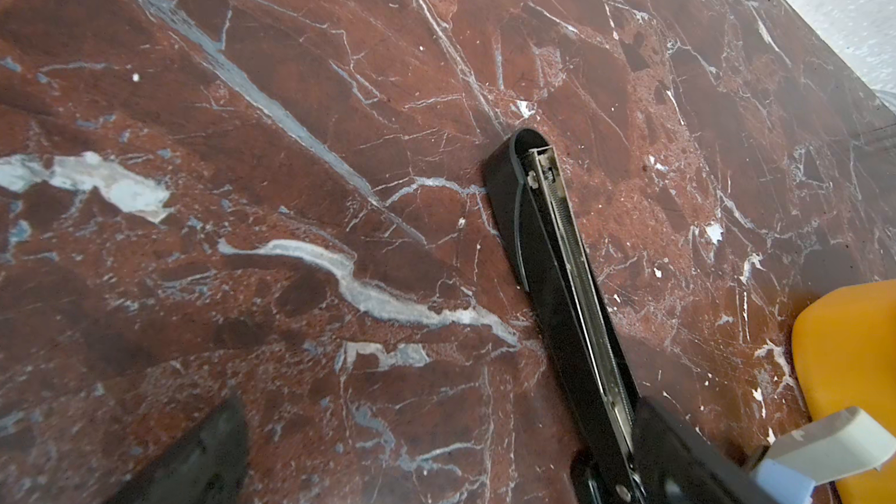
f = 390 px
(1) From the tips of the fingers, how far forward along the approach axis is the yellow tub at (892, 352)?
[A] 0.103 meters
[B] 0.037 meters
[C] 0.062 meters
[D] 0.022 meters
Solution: A
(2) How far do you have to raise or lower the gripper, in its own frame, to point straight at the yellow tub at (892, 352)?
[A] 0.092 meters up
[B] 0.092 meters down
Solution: B
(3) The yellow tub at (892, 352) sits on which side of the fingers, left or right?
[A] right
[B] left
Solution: A
